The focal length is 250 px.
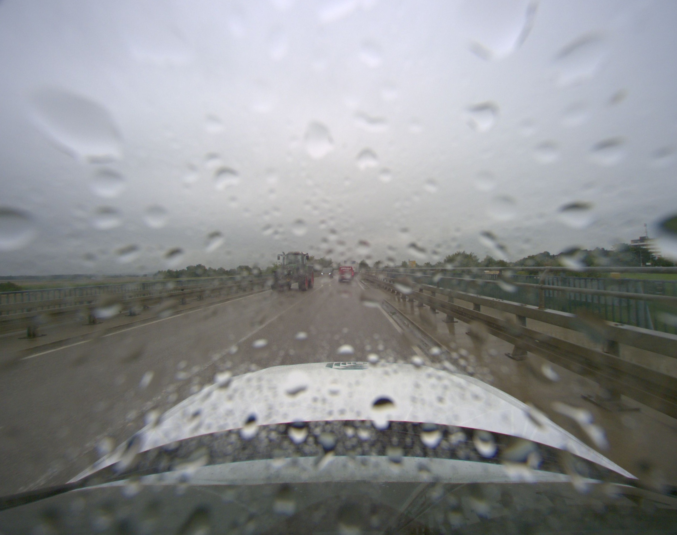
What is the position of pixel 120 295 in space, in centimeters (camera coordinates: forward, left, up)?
(799, 704, -92)

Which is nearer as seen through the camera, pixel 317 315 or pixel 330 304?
pixel 317 315

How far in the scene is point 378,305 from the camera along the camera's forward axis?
32.7 feet

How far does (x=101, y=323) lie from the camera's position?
23.0ft

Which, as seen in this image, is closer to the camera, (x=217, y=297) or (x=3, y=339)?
(x=3, y=339)

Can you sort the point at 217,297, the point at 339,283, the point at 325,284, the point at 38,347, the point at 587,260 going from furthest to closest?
1. the point at 587,260
2. the point at 339,283
3. the point at 325,284
4. the point at 217,297
5. the point at 38,347

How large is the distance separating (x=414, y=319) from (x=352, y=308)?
301 cm

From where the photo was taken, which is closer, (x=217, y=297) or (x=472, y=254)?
(x=217, y=297)

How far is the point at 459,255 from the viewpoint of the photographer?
69844 mm

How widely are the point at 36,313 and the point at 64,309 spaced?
54 cm

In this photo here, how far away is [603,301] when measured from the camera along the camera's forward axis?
5.17 m

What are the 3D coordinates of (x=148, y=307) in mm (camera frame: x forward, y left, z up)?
(9976, 7676, -1623)

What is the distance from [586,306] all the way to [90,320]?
1256 centimetres

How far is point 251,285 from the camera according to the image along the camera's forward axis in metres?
18.3

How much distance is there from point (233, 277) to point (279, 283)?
3.26 m

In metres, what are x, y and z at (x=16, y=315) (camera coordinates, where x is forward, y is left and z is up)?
(5.30, 6.85, -1.02)

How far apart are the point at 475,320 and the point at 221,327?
5.98 metres

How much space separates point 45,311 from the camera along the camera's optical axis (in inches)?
227

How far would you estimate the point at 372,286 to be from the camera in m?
19.5

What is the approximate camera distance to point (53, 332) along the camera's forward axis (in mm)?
6086

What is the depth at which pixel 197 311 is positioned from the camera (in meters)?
9.22

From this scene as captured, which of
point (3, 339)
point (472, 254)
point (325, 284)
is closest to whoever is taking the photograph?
point (3, 339)

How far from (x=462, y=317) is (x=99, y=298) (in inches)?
393
